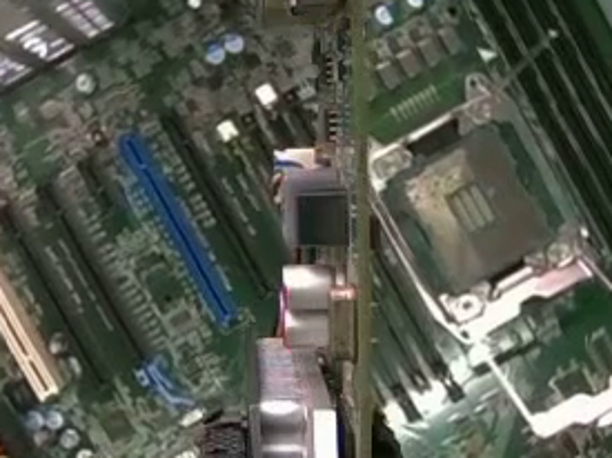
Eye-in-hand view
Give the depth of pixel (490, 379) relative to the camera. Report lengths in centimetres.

Looks like 39.0 cm.

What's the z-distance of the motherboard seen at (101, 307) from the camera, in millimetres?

That's 375 mm.

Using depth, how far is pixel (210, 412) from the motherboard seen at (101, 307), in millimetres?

66 mm or so.

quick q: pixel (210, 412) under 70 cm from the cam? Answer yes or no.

yes

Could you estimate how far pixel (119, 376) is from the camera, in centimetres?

About 38.0 cm.

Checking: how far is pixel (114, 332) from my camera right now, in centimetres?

Roughly 37.9 cm from the viewpoint.

